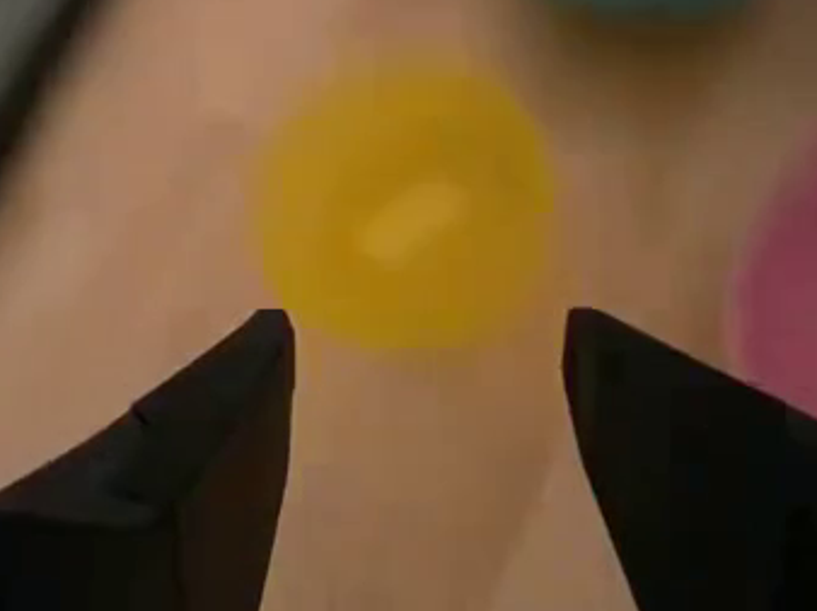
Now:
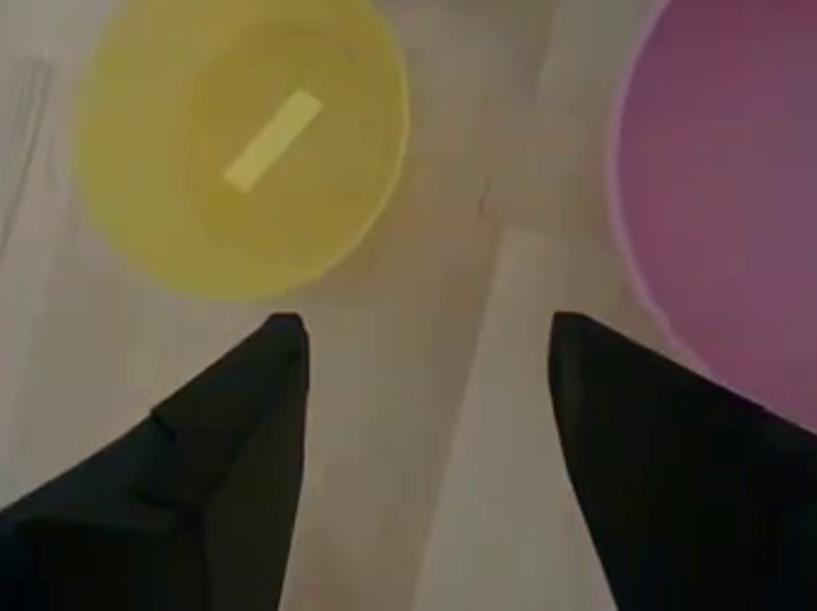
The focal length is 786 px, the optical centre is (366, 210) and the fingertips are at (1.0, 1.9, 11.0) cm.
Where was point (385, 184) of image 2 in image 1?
[514, 282]
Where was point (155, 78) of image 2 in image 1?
[322, 151]
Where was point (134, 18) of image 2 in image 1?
[320, 96]
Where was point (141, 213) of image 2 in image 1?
[285, 261]
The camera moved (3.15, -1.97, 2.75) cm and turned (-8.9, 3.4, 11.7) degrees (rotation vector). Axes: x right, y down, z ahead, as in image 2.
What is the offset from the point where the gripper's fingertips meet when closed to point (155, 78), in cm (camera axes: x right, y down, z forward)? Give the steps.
In image 1: (322, 151)
Lens distortion: small
Without the rotation = (322, 151) rotated by (8.9, -3.4, -11.7) degrees = (250, 41)
Parallax in x = 250 - 155 = 95 px
Pixels from centre = 250 - 366 = -116 px
Depth = (focal length * move right - pixels from centre * move ahead) / parallax = (786 * 3.15 - (-116) * 2.75) / 95 = (2475.9 - (-319)) / 95 = 2794.9 / 95 = 29.4 cm
Right of the camera = (x - centre x) * depth / focal length = (155 - 366) * 29.4 / 786 = -7.9 cm
Down from the camera = (y - centre y) * depth / focal length = (78 - 210) * 29.4 / 786 = -4.9 cm
From the fingertips = (right, down, depth) - fingertips = (-7.9, -4.9, 29.4) - (1.0, 1.9, 11.0) = (-8.9, -6.8, 18.4) cm
Is that point where the fingertips would close? no
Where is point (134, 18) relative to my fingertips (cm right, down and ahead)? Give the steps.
In image 1: (320, 96)
Lens distortion: small
Without the rotation = (320, 96) rotated by (8.9, -3.4, -11.7) degrees = (235, -16)
Parallax in x = 235 - 134 = 101 px
Pixels from centre = 235 - 366 = -131 px
Depth = (focal length * move right - pixels from centre * move ahead) / parallax = (786 * 3.15 - (-131) * 2.75) / 101 = (2475.9 - (-360.25)) / 101 = 2836.15 / 101 = 28.1 cm
Right of the camera = (x - centre x) * depth / focal length = (134 - 366) * 28.1 / 786 = -8.3 cm
Down from the camera = (y - centre y) * depth / focal length = (18 - 210) * 28.1 / 786 = -6.9 cm
From the fingertips = (right, down, depth) - fingertips = (-8.3, -6.9, 28.1) - (1.0, 1.9, 11.0) = (-9.3, -8.8, 17.1) cm
Is that point where the fingertips would close? no
